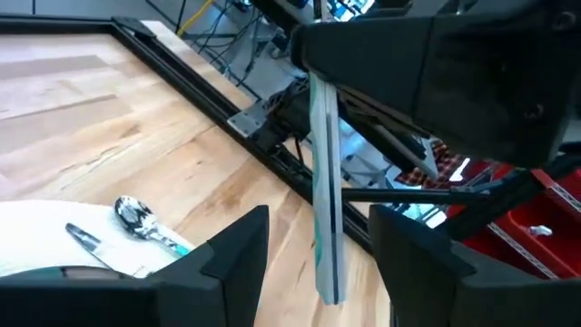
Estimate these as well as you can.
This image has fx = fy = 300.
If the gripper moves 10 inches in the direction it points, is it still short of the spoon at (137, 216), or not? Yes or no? no
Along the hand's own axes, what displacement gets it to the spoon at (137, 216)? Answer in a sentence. It's 7.4 inches left, 4.4 inches down and 7.8 inches forward in the gripper's frame.
